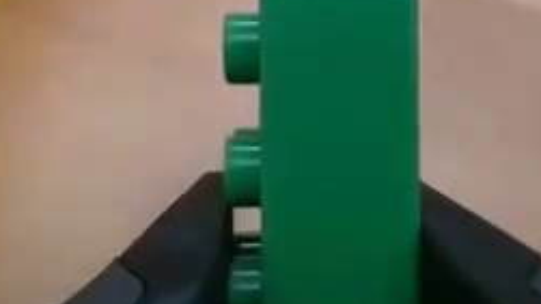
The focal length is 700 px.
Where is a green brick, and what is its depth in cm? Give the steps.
Pixel: (328, 46)
Edges: (264, 226), (419, 224)
Size in pixels = sqrt((419 - 264)**2 + (226 - 224)**2) = 155 px
Actual size ~ 1.8 cm
Depth = focal length * actual size / size in pixels = 700 * 1.8 / 155 = 8.1 cm
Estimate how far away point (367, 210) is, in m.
0.08
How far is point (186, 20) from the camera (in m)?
0.19
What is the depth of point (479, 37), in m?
0.20
